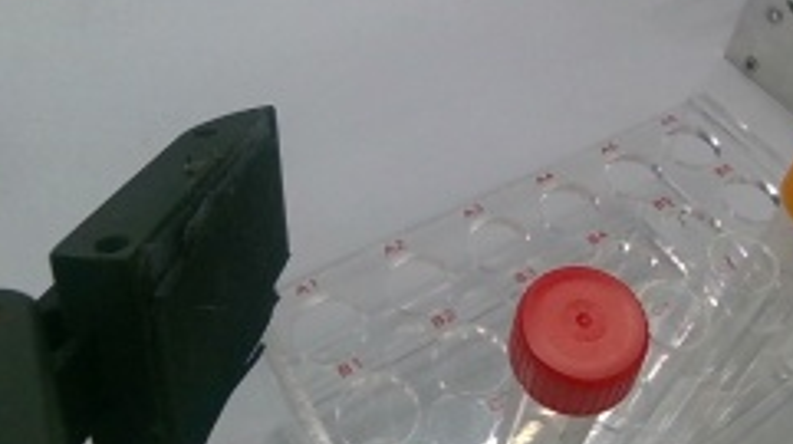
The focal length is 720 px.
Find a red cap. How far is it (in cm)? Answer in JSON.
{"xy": [577, 343], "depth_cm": 10.5}
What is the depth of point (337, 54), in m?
0.343
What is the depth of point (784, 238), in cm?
15.5
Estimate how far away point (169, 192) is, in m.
0.075
